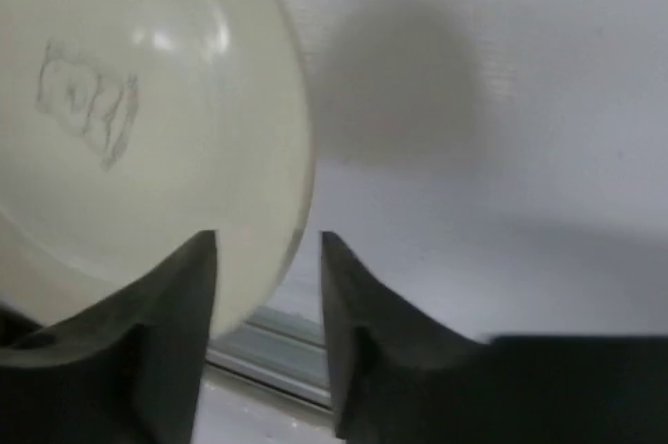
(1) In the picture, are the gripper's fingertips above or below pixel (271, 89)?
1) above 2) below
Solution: 2) below
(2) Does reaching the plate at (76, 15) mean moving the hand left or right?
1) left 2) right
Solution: 1) left
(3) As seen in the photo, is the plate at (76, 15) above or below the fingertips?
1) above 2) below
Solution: 1) above
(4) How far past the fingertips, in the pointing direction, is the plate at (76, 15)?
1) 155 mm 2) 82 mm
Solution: 2) 82 mm
